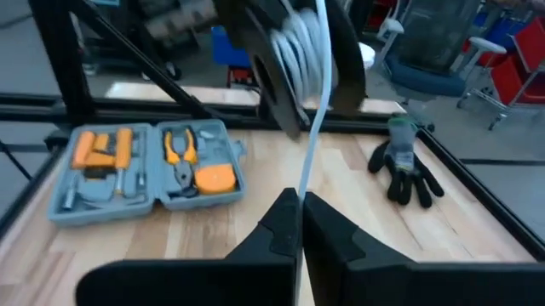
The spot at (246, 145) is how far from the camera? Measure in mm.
524
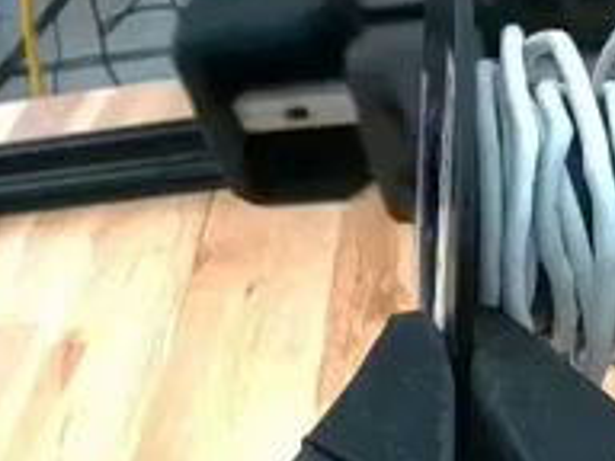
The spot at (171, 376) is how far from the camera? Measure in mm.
580
